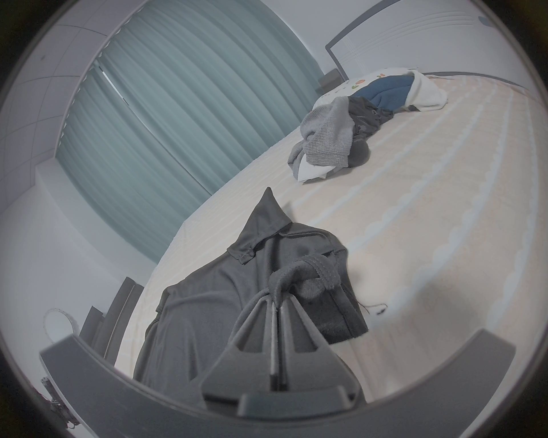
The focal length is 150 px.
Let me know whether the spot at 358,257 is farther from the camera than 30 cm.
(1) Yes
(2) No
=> (2)
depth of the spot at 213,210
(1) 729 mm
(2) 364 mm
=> (1)
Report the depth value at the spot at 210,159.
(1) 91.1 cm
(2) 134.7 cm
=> (2)
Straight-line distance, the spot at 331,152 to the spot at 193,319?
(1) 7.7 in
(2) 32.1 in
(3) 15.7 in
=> (3)
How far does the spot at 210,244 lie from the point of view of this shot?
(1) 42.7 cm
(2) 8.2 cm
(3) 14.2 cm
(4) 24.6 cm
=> (1)
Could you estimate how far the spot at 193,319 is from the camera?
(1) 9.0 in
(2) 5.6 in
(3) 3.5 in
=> (1)
